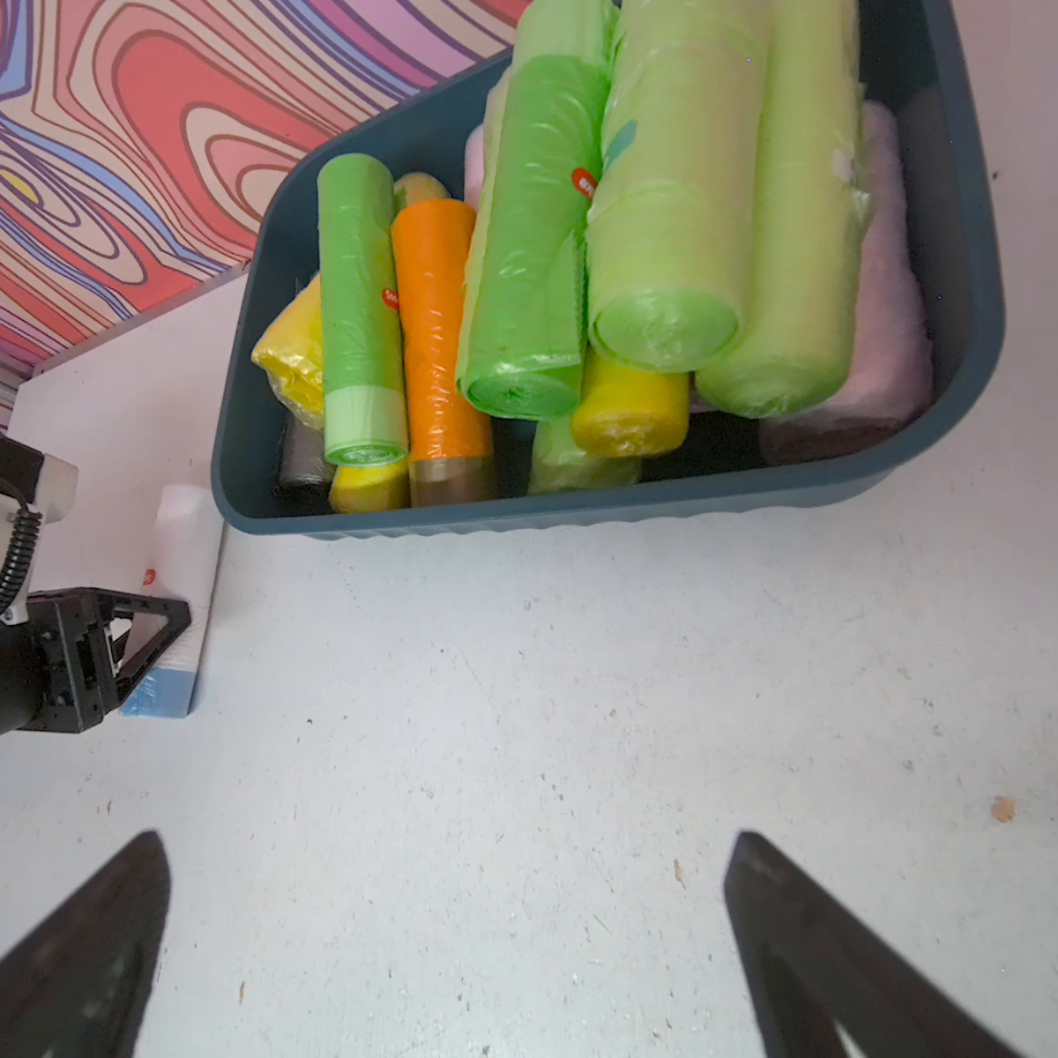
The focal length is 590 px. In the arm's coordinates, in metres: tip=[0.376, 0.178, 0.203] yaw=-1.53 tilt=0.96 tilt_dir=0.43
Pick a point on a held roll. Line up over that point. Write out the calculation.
Held roll: at (182, 585)
Where the gripper would land: (664, 824)
Offset right in the picture ≈ -0.315 m
Offset up in the picture ≈ 0.138 m
Picture right, in the arm's axes = (cos(yaw), sin(yaw)) = (cos(-1.53), sin(-1.53)) = (0.041, -0.999)
Picture up, in the arm's axes = (-sin(yaw), cos(yaw)) = (0.999, 0.041)
Move = offset right · picture right + offset up · picture up = -0.315 · (0.041, -0.999) + 0.138 · (0.999, 0.041) = (0.125, 0.320) m
New position = tip + move = (0.376, 0.178) + (0.125, 0.320) = (0.501, 0.498) m
Length of the move = √(0.125² + 0.320²) = 0.344 m
Lined up to begin with (within 0.02 m)? 0.344 ≥ 0.02, so no
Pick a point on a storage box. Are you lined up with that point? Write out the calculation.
Storage box: at (545, 512)
Where the gripper would land: (664, 824)
Offset right in the picture ≈ -0.019 m
Offset up in the picture ≈ 0.108 m
Picture right, in the arm's axes = (cos(yaw), sin(yaw)) = (cos(-1.53), sin(-1.53)) = (0.041, -0.999)
Picture up, in the arm's axes = (-sin(yaw), cos(yaw)) = (0.999, 0.041)
Move = offset right · picture right + offset up · picture up = -0.019 · (0.041, -0.999) + 0.108 · (0.999, 0.041) = (0.107, 0.023) m
New position = tip + move = (0.376, 0.178) + (0.107, 0.023) = (0.483, 0.201) m
Length of the move = √(0.107² + 0.023²) = 0.109 m
Lined up (within 0.02 m)? 0.109 ≥ 0.02, so no
